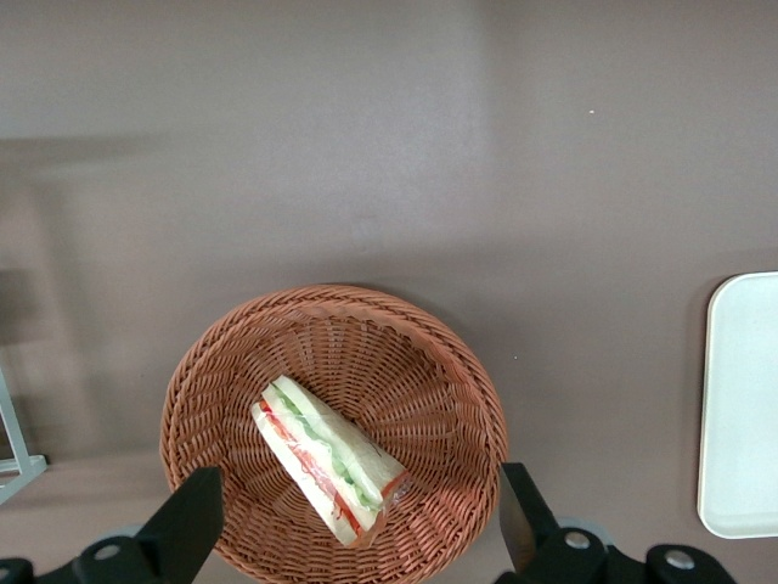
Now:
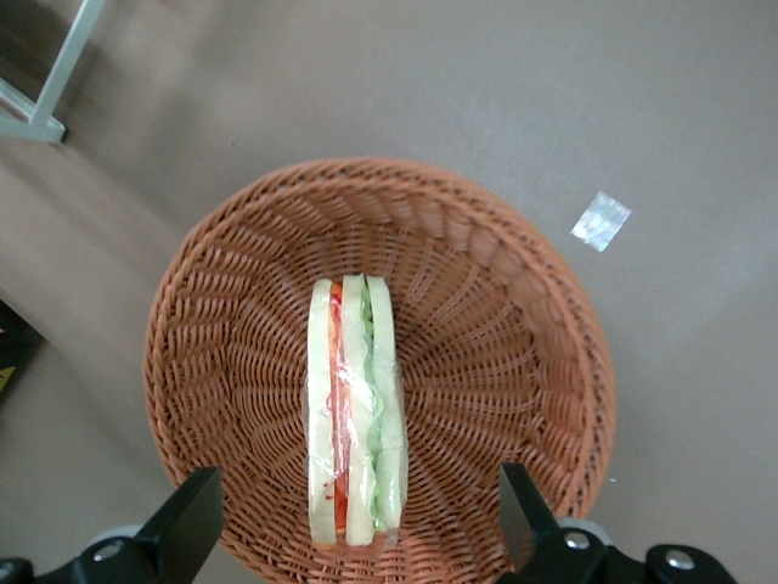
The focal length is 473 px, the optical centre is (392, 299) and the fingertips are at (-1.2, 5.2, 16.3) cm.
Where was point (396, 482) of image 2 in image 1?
[366, 478]
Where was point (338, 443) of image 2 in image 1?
[322, 485]
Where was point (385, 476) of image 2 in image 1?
[358, 480]
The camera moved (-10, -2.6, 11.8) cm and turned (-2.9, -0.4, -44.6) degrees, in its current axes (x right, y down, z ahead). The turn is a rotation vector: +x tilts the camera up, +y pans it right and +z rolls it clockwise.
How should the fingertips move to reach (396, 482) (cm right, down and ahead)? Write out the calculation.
Match in image 1: (366, 478)
Lens distortion: small
Without the rotation = (366, 478) rotated by (2.9, 0.4, 44.6) degrees = (262, 386)
Parallax in x = 262 − 396 = -134 px
Pixels from centre = 262 − 392 = -130 px
Depth = (focal length × move right − pixels from centre × move ahead) / parallax = (473 × (-10) − (-130) × 11.8) / (-134) = (-4730 − (-1534)) / (-134) = -3196 / (-134) = 23.9 cm
Right of the camera = (x − centre x) × depth / focal length = (396 − 392) × 23.9 / 473 = 0.2 cm
Down from the camera = (y − centre y) × depth / focal length = (482 − 299) × 23.9 / 473 = 9.2 cm
Offset = (right, down, depth) − fingertips = (0.2, 9.2, 23.9) − (-1.2, 5.2, 16.3) = (1.4, 4.0, 7.6) cm
If I closed now, would that point be between the fingertips? no
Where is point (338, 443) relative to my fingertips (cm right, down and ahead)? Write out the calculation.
Match in image 1: (322, 485)
Lens distortion: small
Without the rotation = (322, 485) rotated by (2.9, 0.4, 44.6) degrees = (226, 361)
Parallax in x = 226 − 338 = -112 px
Pixels from centre = 226 − 392 = -166 px
Depth = (focal length × move right − pixels from centre × move ahead) / parallax = (473 × (-10) − (-166) × 11.8) / (-112) = (-4730 − (-1958.8)) / (-112) = -2771.2 / (-112) = 24.7 cm
Right of the camera = (x − centre x) × depth / focal length = (338 − 392) × 24.7 / 473 = -2.8 cm
Down from the camera = (y − centre y) × depth / focal length = (443 − 299) × 24.7 / 473 = 7.5 cm
Offset = (right, down, depth) − fingertips = (-2.8, 7.5, 24.7) − (-1.2, 5.2, 16.3) = (-1.6, 2.3, 8.4) cm
If I closed now, would that point be between the fingertips? no
